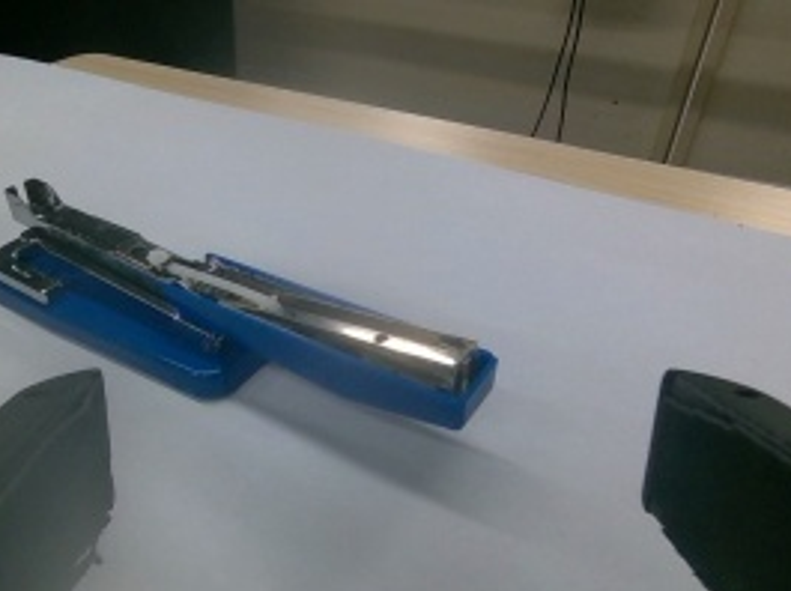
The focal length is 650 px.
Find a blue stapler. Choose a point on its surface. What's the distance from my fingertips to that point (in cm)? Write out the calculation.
Where the fingertips would meet: pixel (369, 395), depth ≈ 11.2 cm
Blue stapler: pixel (195, 320), depth ≈ 22.3 cm
Forward = object depth − fingertip depth = 22.3 − 11.2 = 11.1 cm
Right of the fingertips ≈ -5.1 cm
Down from the fingertips ≈ -1.9 cm
Straight-line distance = √(forward² + right² + down²) = √(11.1² + (-5.1)² + (-1.9)²) = 12.4 cm
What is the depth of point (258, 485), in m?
0.194
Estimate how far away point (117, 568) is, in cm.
17.4
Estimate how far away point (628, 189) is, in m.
0.376
